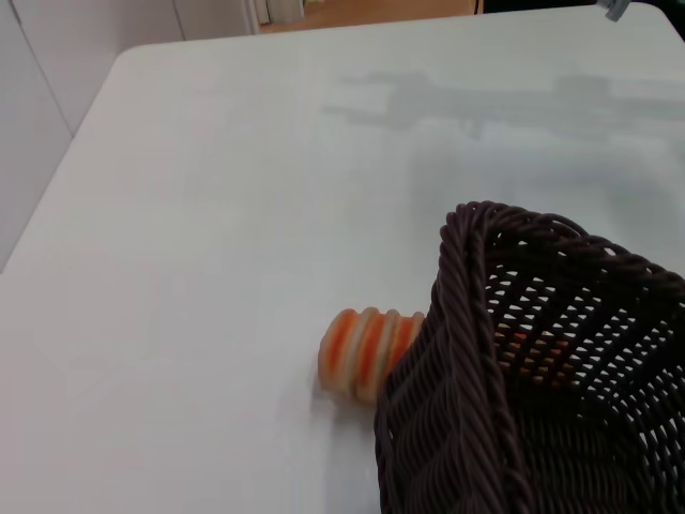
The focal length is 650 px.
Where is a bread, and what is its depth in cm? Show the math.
Pixel: (369, 351)
Edge pixels: (335, 392), (384, 313)
Span in the image = √((384 − 335)² + (392 − 313)²) = 93 px
True span ≈ 5.3 cm
Distance = focal length × true span / span in the image = 650 × 5.3 / 93 = 37.0 cm
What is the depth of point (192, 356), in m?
0.419
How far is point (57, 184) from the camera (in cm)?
57.3
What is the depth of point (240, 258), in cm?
47.8
